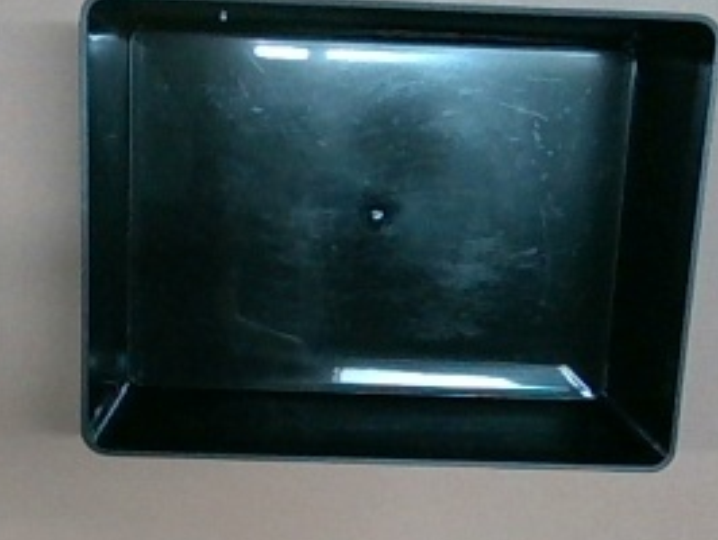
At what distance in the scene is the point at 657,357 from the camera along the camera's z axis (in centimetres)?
60.1

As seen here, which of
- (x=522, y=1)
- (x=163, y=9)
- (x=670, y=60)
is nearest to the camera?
(x=163, y=9)

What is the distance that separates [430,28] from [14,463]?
0.374 meters

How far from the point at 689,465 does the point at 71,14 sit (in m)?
0.480

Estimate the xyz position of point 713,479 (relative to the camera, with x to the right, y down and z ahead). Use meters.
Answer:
(0.230, 0.136, 0.688)

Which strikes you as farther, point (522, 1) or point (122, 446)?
point (522, 1)

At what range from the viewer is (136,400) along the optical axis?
631 millimetres

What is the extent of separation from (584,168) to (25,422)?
1.261 ft

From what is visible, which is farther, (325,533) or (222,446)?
(325,533)

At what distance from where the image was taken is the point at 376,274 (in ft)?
2.143

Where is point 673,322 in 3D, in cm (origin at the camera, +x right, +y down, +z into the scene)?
(17.2, 2.9, 58.4)

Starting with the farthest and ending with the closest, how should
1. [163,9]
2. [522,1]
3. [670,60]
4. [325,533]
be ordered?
[325,533] > [522,1] > [670,60] > [163,9]

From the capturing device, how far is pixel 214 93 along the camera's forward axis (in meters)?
0.628

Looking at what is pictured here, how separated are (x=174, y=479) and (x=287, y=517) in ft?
0.255

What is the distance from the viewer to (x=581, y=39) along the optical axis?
24.19 inches

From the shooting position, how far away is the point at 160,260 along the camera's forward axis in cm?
64.3

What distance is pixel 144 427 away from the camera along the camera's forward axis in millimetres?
589

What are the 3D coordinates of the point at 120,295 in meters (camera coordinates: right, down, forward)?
(-0.145, 0.016, 0.628)

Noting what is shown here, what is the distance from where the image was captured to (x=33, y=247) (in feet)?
2.086

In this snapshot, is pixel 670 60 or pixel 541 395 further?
pixel 541 395

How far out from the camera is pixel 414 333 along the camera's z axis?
0.661 m

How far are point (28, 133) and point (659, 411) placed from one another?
0.404 m
